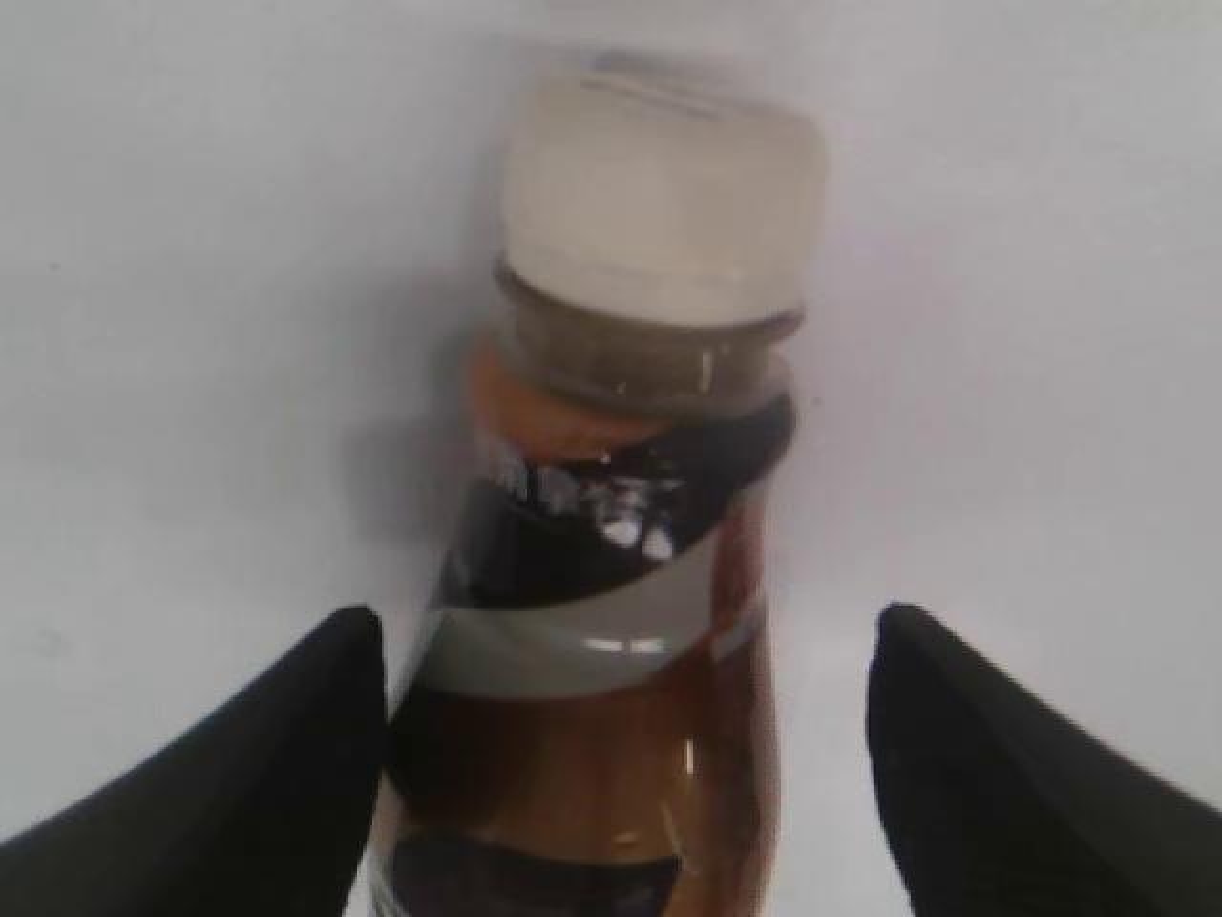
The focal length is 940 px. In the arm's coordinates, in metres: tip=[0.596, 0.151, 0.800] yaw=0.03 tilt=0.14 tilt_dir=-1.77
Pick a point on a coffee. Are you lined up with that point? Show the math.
Coffee: pixel (611, 572)
Spot straight below the gripper: (631, 674)
Error right in the image: about -0.002 m
Error up in the image: about 0.025 m
Image right, in the arm's axes = (cos(yaw), sin(yaw)) = (cos(0.03), sin(0.03)) = (1.000, 0.030)
Image up, in the arm's axes = (-sin(yaw), cos(yaw)) = (-0.030, 1.000)
Move = error right * image right + error up * image up = -0.002 * (1.000, 0.030) + 0.025 * (-0.030, 1.000) = (-0.003, 0.025) m
Target = tip + move = (0.596, 0.151) + (-0.003, 0.025) = (0.593, 0.176) m
Length of the move = sqrt((-0.003)^2 + 0.025^2) = 0.025 m
Lined up (within 0.02 m)? 0.025 >= 0.02, so no
